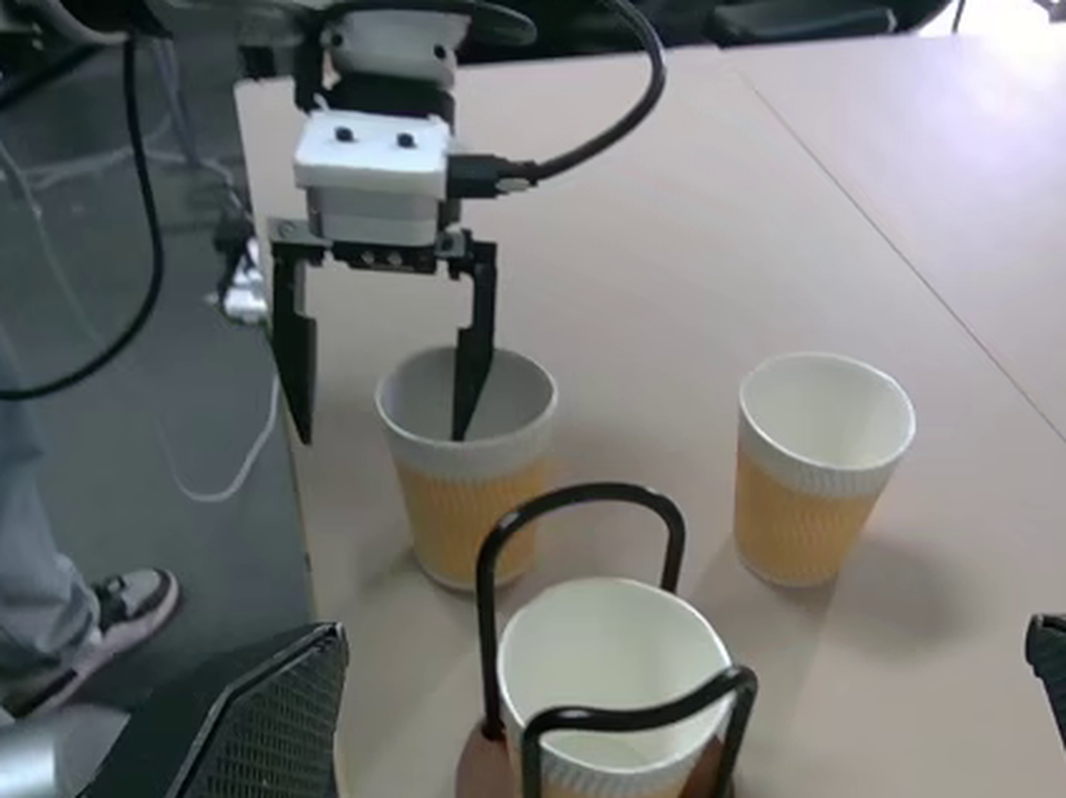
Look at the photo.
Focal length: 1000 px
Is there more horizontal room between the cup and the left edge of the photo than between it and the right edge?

yes

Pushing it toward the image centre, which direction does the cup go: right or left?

left

